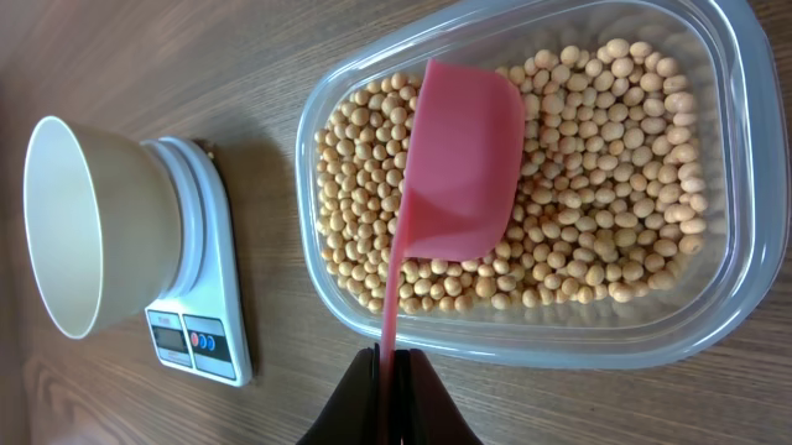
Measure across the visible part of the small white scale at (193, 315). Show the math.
Actual size: about 21.7 cm
Opposite edges: (169, 138), (203, 376)
Size in pixels = sqrt((203 - 169)^2 + (376 - 138)^2) = 240 px
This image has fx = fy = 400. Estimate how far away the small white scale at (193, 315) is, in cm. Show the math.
Depth = focal length * actual size / size in pixels = 400 * 21.7 / 240 = 36.2 cm
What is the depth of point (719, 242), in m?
0.108
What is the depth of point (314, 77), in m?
0.273
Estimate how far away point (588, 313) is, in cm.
13.3
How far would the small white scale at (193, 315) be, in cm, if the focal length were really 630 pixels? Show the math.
Depth = focal length * actual size / size in pixels = 630 * 21.7 / 240 = 57.0 cm
